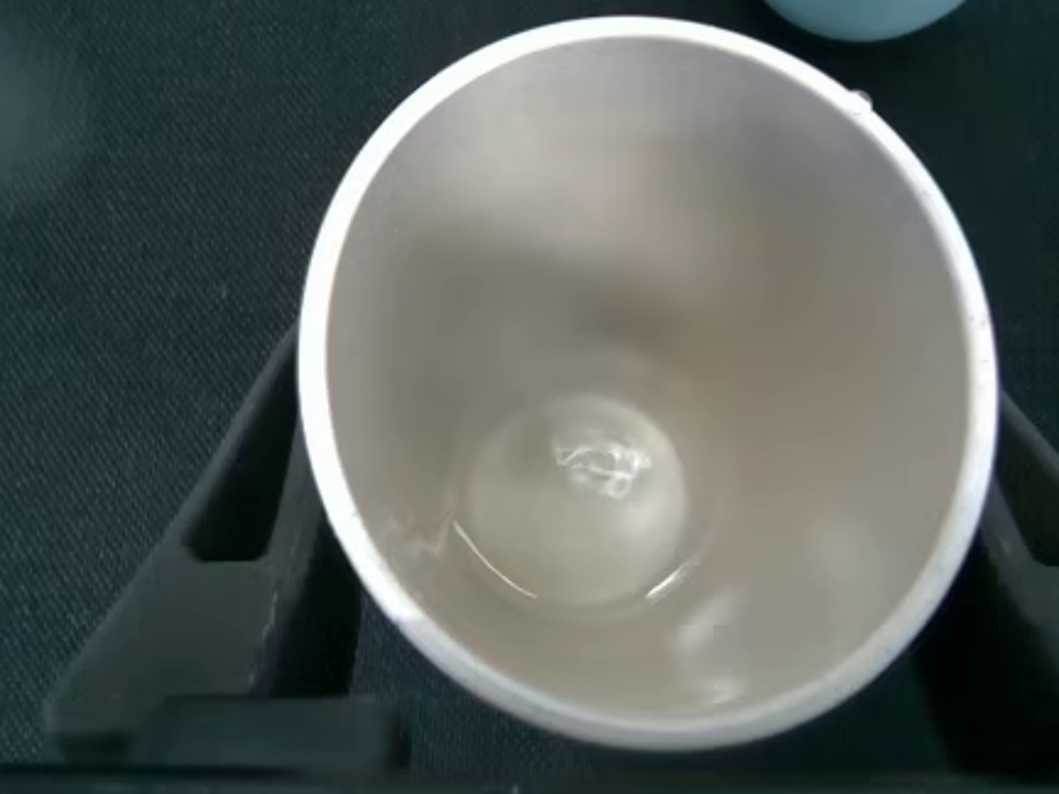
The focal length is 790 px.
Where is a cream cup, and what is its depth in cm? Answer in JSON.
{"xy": [753, 214], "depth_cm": 10.3}
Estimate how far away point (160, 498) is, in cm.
18.6
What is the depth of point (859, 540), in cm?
8.9
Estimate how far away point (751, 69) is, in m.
0.086
